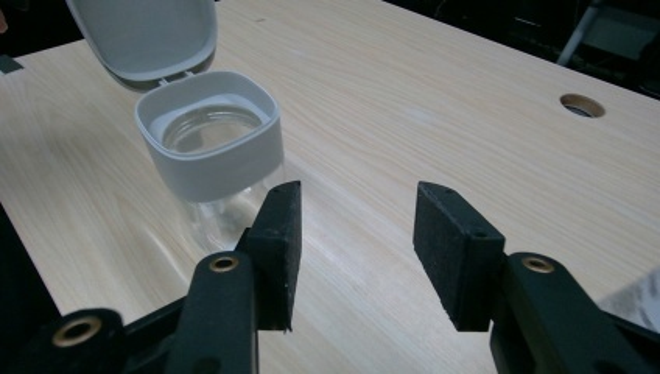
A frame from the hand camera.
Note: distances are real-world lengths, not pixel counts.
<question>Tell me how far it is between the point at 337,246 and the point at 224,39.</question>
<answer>369 millimeters</answer>
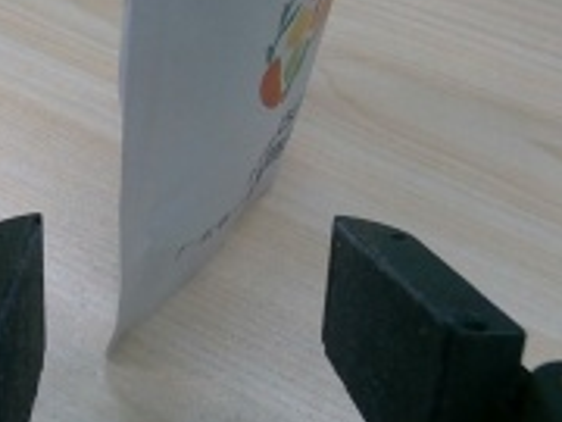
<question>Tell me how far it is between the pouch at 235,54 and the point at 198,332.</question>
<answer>72 millimeters</answer>
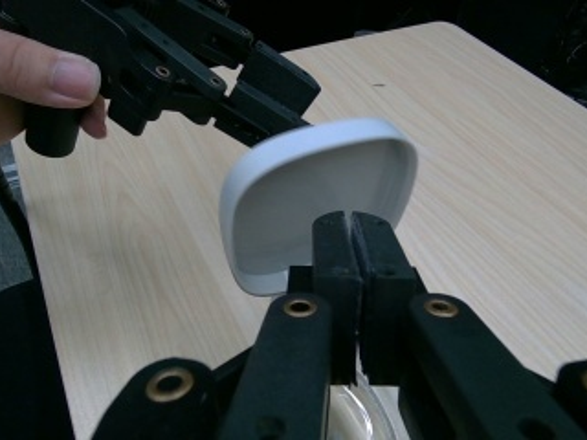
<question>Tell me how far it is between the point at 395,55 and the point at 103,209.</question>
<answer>405 millimeters</answer>
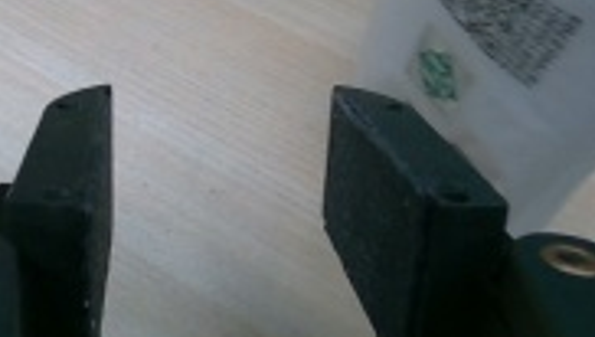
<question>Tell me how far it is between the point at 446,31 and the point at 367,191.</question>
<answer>38 millimeters</answer>
